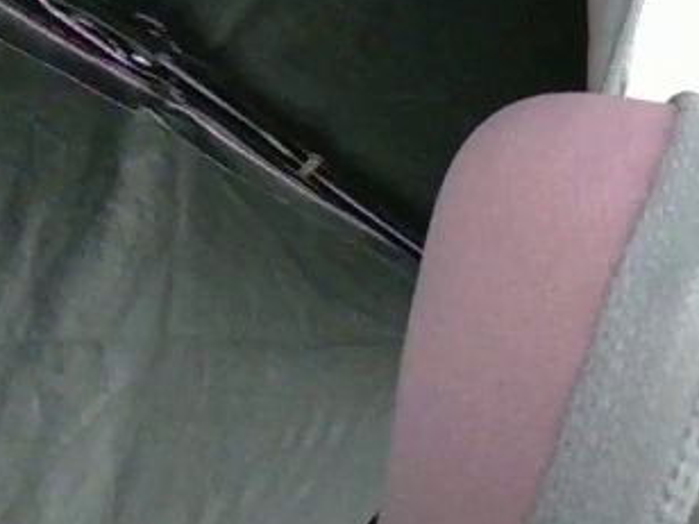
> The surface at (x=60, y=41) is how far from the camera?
about 7.1 inches
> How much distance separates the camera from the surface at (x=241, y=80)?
about 7.7 inches
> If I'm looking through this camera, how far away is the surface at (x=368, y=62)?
about 7.9 inches
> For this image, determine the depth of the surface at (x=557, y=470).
about 2.6 inches
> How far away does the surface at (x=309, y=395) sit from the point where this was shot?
about 10.7 inches
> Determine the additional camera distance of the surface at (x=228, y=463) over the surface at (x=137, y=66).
about 3.7 inches
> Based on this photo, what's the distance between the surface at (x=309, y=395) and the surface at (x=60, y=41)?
about 4.9 inches
